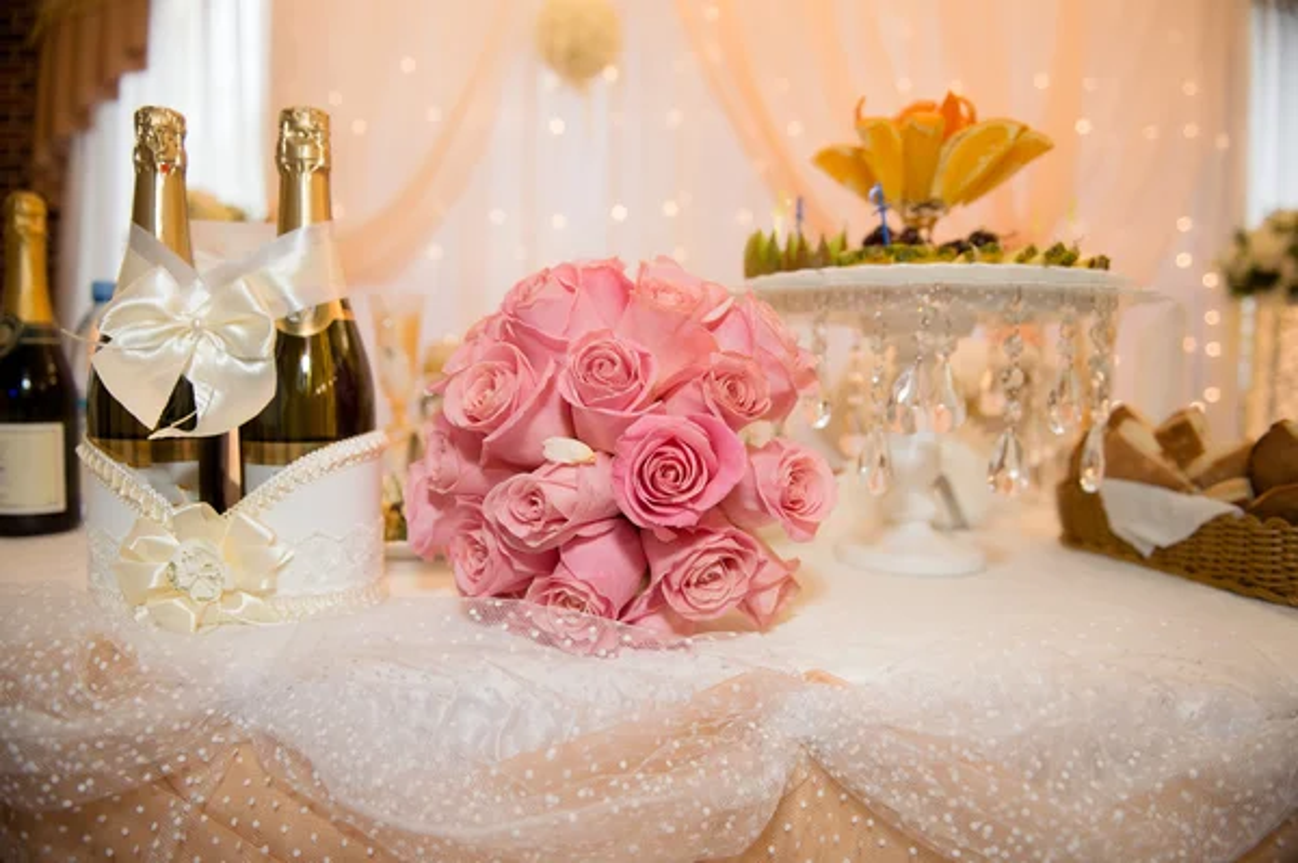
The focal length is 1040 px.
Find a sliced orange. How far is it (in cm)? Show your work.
Location: (1009, 165)
Endpoints: (948, 204), (1045, 137)
Size in pixels = sqrt((1045 - 948)**2 + (204 - 137)**2) = 118 px
Physical size ~ 9.2 cm
Distance = focal length * physical size / size in pixels = 1040 * 9.2 / 118 = 81.1 cm
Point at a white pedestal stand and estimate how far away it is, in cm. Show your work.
Location: (914, 522)
Endpoints: (911, 574), (918, 433)
Size in pixels = sqrt((918 - 911)**2 + (574 - 433)**2) = 141 px
Physical size ~ 11.2 cm
Distance = focal length * physical size / size in pixels = 1040 * 11.2 / 141 = 82.6 cm
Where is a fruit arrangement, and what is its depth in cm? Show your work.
Location: (901, 254)
Endpoints: (745, 254), (1108, 262)
Size in pixels = sqrt((1108 - 745)**2 + (262 - 254)**2) = 363 px
Physical size ~ 27.1 cm
Distance = focal length * physical size / size in pixels = 1040 * 27.1 / 363 = 77.6 cm
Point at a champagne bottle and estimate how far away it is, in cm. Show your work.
Location: (104, 412)
Endpoints: (156, 109), (174, 502)
Size in pixels = sqrt((174 - 156)**2 + (502 - 109)**2) = 393 px
Physical size ~ 23.7 cm
Distance = focal length * physical size / size in pixels = 1040 * 23.7 / 393 = 62.7 cm
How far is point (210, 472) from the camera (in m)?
0.64
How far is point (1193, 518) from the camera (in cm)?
76.5
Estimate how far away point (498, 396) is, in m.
0.59
